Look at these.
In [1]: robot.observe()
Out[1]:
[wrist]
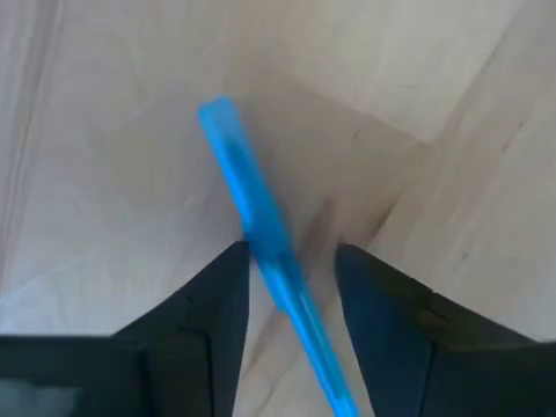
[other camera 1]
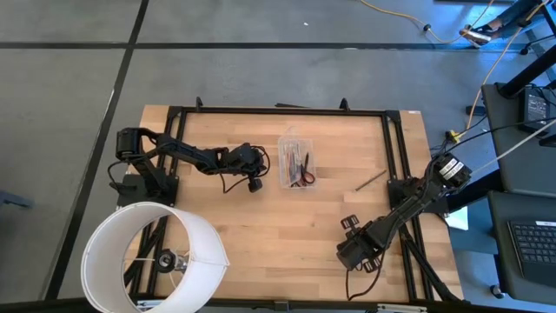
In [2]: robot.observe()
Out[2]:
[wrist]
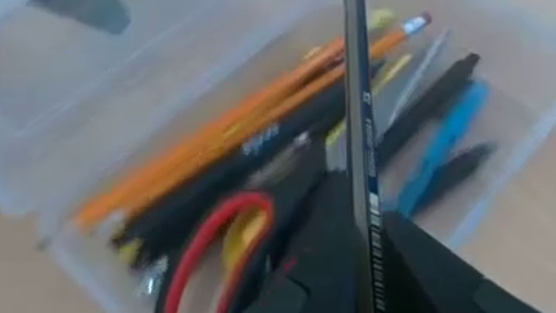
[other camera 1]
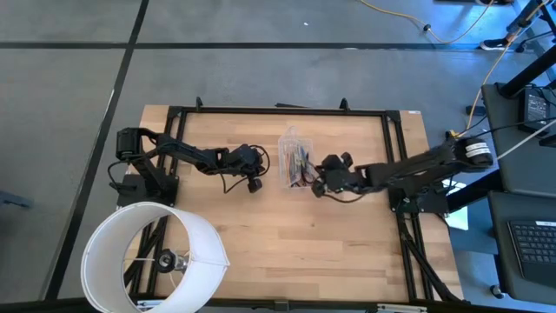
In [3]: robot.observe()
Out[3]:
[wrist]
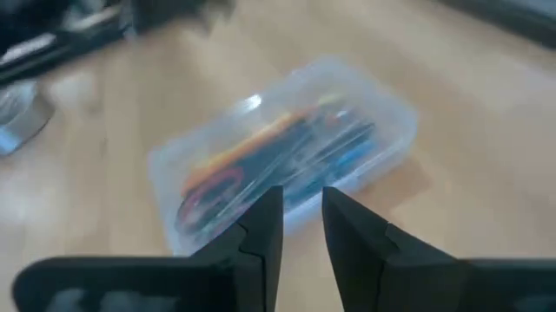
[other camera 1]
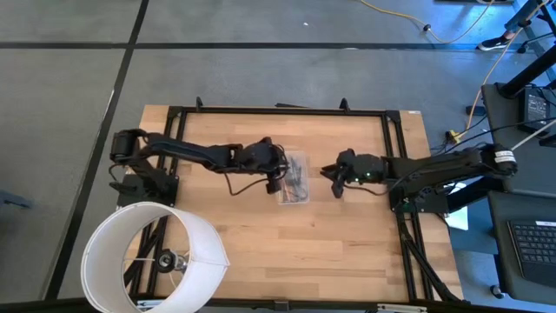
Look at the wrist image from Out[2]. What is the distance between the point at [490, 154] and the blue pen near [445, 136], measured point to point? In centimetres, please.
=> approximately 2.3 cm
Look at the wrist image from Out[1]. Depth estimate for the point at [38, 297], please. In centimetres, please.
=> approximately 11.1 cm
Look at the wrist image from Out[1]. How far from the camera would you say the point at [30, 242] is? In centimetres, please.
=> approximately 10.4 cm
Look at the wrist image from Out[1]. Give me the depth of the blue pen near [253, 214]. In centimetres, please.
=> approximately 10.0 cm
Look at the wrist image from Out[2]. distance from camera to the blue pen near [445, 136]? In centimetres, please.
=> approximately 23.7 cm
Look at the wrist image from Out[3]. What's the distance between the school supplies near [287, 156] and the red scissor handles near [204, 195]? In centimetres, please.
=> approximately 9.0 cm
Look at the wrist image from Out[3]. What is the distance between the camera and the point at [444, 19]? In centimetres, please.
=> approximately 36.9 cm
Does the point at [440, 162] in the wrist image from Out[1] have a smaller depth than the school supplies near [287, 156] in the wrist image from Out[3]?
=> yep
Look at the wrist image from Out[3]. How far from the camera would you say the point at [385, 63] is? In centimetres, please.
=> approximately 34.1 cm
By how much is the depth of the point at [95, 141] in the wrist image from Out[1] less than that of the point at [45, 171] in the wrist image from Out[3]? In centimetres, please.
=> 25.7 cm
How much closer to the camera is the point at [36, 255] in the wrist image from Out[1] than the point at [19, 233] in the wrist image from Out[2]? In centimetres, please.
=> 13.0 cm
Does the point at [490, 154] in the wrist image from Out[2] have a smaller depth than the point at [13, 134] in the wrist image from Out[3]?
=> yep
